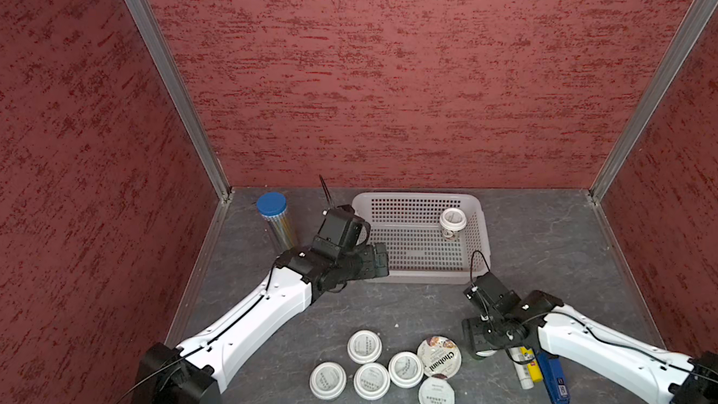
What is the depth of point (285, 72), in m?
0.963
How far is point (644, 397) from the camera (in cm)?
47.9
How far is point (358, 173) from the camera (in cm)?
123.1
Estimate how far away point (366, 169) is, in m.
1.218
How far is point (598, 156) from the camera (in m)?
1.172
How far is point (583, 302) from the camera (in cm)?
99.9
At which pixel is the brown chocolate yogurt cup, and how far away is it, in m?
(440, 356), 0.844 m
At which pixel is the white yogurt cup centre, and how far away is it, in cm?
(406, 369), 82.0 cm
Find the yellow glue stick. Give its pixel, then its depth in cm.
(535, 373), 85.6 cm
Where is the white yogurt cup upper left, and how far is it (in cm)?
(363, 346), 84.6 cm
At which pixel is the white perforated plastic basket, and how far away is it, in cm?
(409, 225), 113.0 cm
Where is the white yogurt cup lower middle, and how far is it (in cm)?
(371, 381), 80.0 cm
